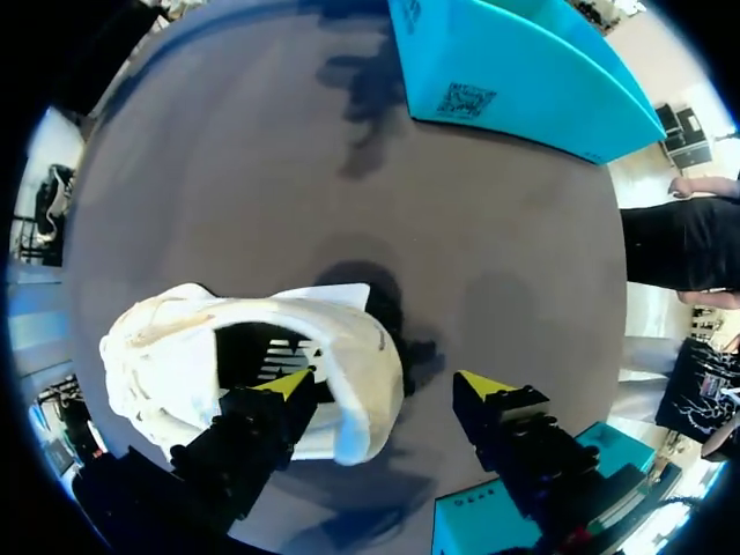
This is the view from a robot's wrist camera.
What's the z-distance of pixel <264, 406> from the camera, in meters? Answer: 0.07 meters
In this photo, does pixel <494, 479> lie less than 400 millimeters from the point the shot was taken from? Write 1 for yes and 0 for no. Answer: 1
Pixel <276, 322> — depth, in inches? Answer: 4 inches
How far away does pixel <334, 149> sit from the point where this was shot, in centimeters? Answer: 18 centimeters
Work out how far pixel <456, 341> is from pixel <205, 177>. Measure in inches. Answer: 11 inches
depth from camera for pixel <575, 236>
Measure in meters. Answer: 0.22 meters
